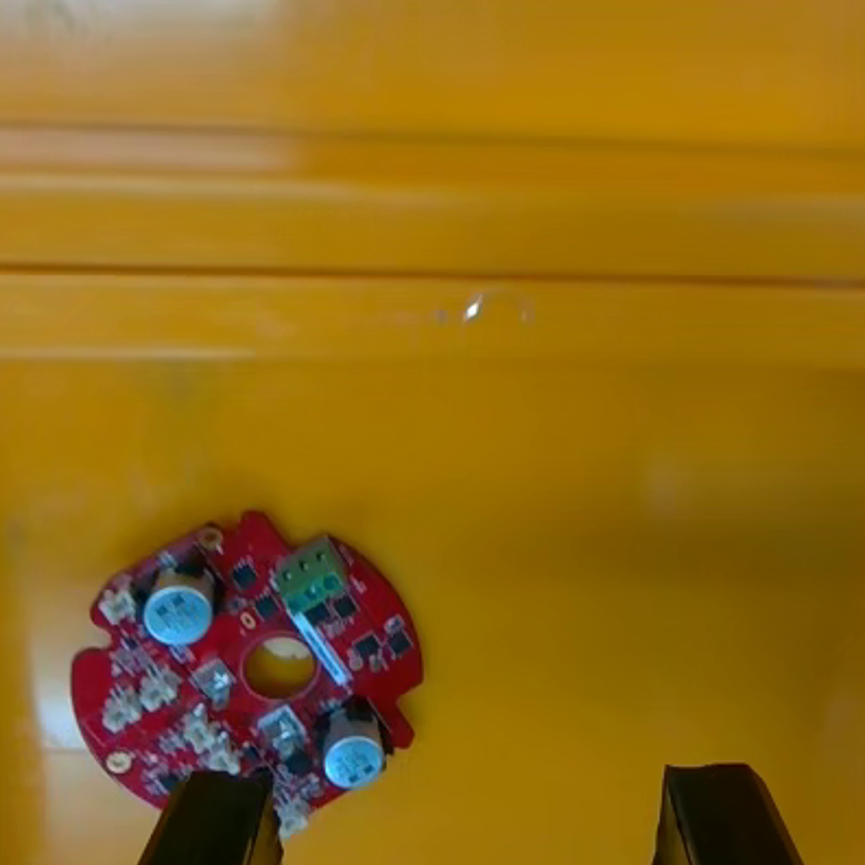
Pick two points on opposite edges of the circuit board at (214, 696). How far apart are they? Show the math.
Real size ≈ 9.0 cm
Opposite edges: (112, 776), (376, 571)
Size in pixels = sqrt((376 - 112)^2 + (776 - 571)^2) = 334 px
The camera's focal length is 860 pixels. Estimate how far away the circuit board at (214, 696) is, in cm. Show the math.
Distance from the camera = focal length * real size / size in pixels = 860 * 9.0 / 334 = 23.2 cm
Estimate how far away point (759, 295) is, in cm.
15.1
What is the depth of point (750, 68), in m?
0.200
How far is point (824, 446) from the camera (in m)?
0.232
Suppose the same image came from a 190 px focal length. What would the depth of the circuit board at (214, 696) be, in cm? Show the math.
Distance from the camera = focal length * real size / size in pixels = 190 * 9.0 / 334 = 5.1 cm
